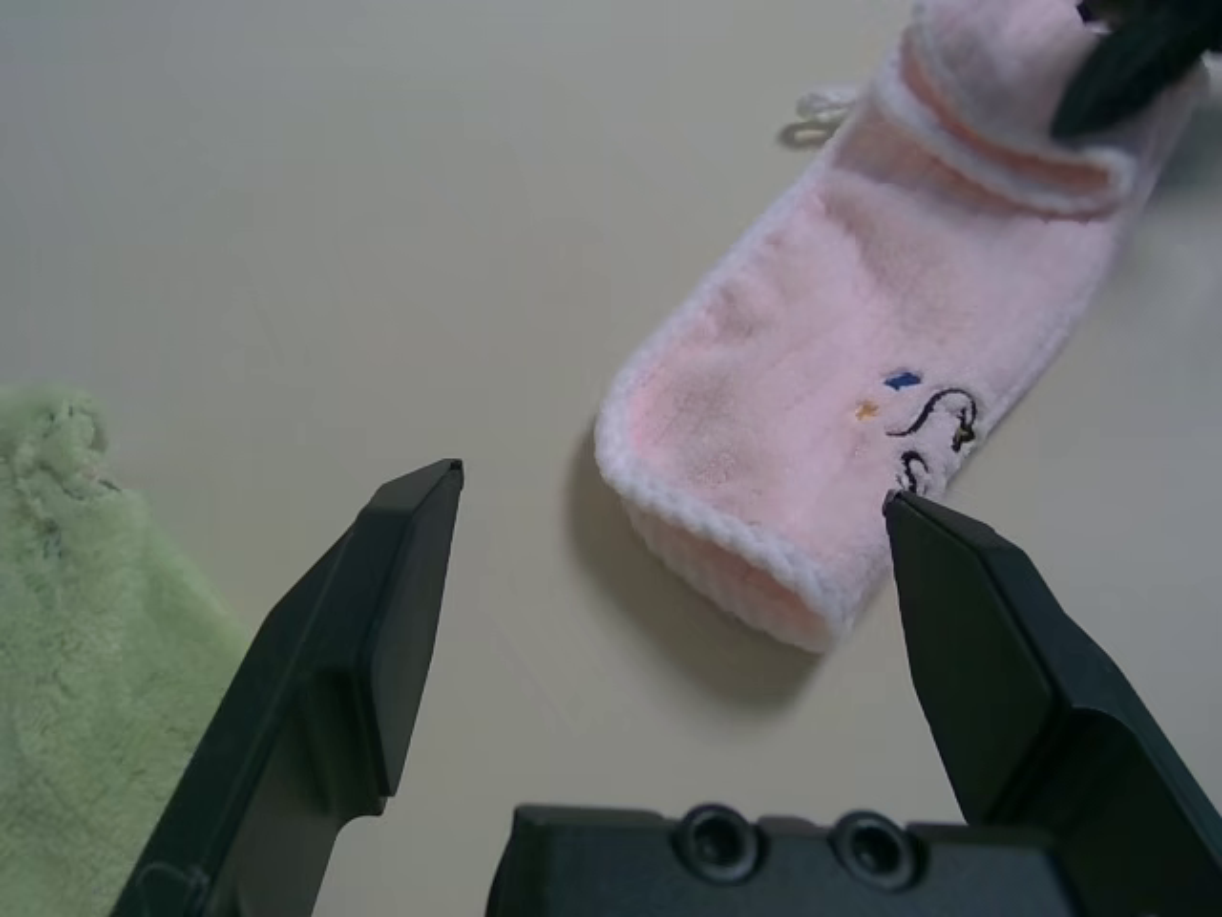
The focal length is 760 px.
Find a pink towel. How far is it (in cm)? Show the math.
Position in the image: (860, 342)
Opposite edges: (778, 201), (1026, 389)
Apparent size = √((1026 - 778)² + (389 - 201)²) = 311 px
Actual size ≈ 10.7 cm
Depth = focal length · actual size / apparent size = 760 · 10.7 / 311 = 26.1 cm
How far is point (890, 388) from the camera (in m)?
0.234
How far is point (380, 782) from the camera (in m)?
0.087
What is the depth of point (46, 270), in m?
0.291
